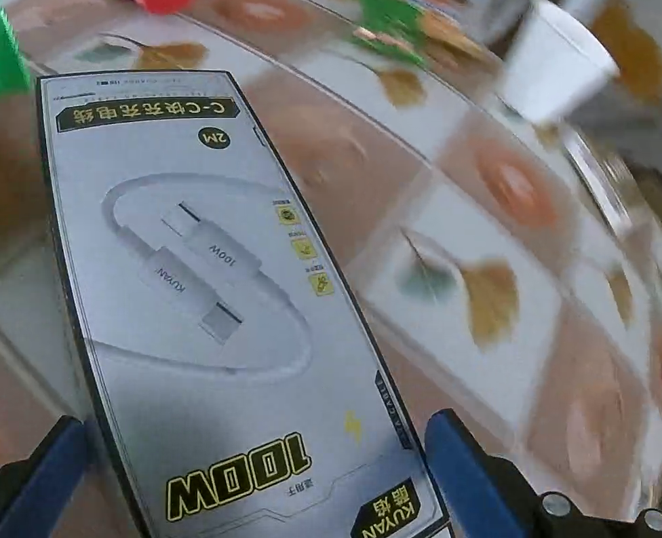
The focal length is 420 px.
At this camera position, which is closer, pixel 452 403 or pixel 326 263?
pixel 326 263

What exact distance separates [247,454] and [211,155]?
0.092 meters

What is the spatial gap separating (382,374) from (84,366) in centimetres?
8.0

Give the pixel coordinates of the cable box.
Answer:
[218, 298]

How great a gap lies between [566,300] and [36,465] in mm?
245

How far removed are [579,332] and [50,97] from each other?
10.60 inches

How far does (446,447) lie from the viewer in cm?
9.9

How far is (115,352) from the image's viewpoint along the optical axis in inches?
3.39

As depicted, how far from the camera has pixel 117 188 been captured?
107mm

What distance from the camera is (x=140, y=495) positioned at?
0.237 ft

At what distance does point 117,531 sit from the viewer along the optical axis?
0.302 ft

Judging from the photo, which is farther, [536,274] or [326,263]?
[536,274]

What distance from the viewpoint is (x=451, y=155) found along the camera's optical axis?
0.227m

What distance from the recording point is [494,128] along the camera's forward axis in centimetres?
26.5

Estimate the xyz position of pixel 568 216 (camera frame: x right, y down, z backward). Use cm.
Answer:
(16.3, -3.8, -25.0)

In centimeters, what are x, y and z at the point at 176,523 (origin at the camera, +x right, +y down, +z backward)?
(-3.1, 5.4, -7.2)

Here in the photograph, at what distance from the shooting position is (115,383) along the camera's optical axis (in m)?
0.083

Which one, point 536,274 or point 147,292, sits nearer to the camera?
point 147,292
